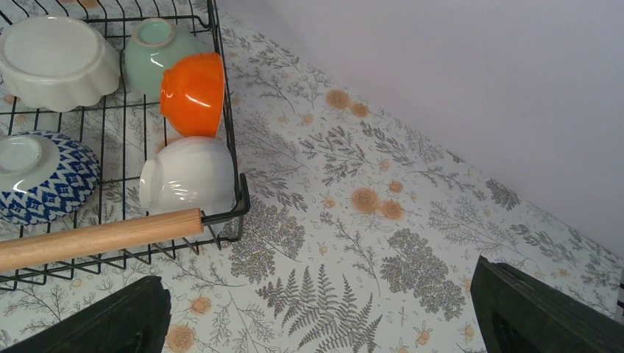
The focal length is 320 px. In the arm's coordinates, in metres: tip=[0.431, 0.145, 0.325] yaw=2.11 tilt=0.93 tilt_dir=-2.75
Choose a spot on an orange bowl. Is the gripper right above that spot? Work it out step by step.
Orange bowl: pixel (193, 80)
Going straight down, the gripper lands at: (272, 328)
Offset right in the picture ~ -0.112 m
Offset up in the picture ~ 0.252 m
Picture right, in the arm's axes = (cos(yaw), sin(yaw)) = (cos(2.11), sin(2.11)) = (-0.513, 0.858)
Picture up, in the arm's axes = (-sin(yaw), cos(yaw)) = (-0.858, -0.513)
Move = offset right * picture right + offset up * picture up = -0.112 * (-0.513, 0.858) + 0.252 * (-0.858, -0.513) = (-0.159, -0.225) m
Target = tip + move = (0.431, 0.145) + (-0.159, -0.225) = (0.272, -0.080) m
Length of the move = sqrt((-0.159)**2 + (-0.225)**2) = 0.276 m
Lined up (within 0.02 m)? 0.276 >= 0.02, so no
